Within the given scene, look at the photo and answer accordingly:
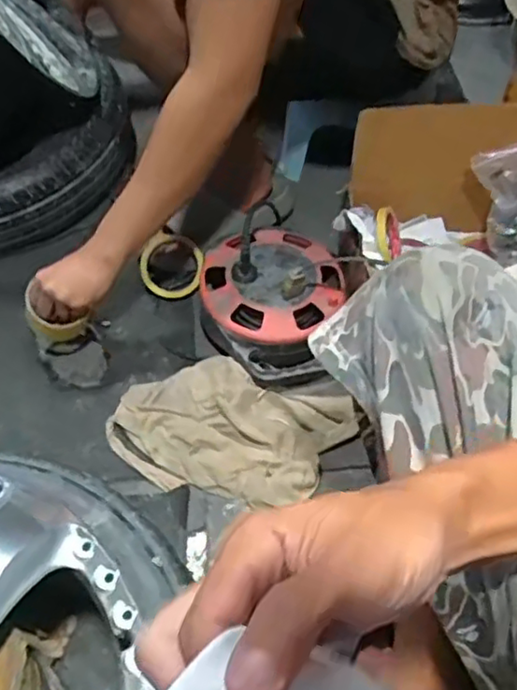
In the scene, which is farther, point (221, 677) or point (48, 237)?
point (48, 237)

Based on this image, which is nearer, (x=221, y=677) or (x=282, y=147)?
(x=221, y=677)

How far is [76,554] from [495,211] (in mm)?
694

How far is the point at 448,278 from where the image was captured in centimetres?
44.2

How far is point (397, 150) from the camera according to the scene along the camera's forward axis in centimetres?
91.9

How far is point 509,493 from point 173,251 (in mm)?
781

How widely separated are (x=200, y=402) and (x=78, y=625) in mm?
293

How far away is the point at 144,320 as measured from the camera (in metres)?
0.984

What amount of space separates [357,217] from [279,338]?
0.189 meters

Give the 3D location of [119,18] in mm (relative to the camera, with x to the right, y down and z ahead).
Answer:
(-160, -375, 745)

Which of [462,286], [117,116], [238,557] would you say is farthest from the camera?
[117,116]

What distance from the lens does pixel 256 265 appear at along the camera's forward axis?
919mm

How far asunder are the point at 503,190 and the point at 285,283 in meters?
0.338

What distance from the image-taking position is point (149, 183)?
77.6cm

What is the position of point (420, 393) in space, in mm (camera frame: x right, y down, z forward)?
(112, 33, 449)

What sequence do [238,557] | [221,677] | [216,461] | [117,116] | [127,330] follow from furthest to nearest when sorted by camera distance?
1. [117,116]
2. [127,330]
3. [216,461]
4. [238,557]
5. [221,677]

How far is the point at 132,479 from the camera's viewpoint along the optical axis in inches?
32.75

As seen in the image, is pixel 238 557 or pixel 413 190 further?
pixel 413 190

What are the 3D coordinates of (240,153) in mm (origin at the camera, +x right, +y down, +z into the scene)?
(-30, -327, 1108)

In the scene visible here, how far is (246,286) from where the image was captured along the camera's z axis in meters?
0.883

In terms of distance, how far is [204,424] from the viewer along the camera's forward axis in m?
0.838

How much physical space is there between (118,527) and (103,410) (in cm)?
28.4

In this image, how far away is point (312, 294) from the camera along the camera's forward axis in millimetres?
906
